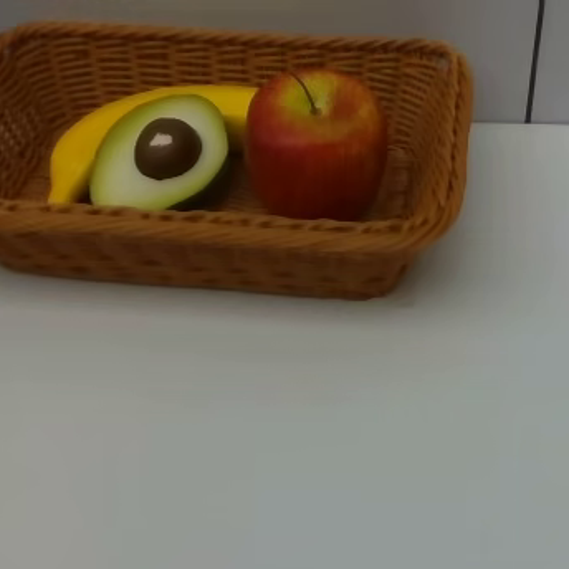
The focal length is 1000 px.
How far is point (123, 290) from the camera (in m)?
0.574
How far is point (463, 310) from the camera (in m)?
0.571
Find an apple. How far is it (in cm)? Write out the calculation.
Location: (315, 119)
Edge pixels: (247, 141), (385, 146)
Apparent span = √((385 − 247)² + (146 − 141)²) = 138 px
Real span ≈ 7.7 cm
Distance from the camera = focal length × real span / apparent span = 1000 × 7.7 / 138 = 55.8 cm
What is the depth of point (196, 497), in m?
0.479
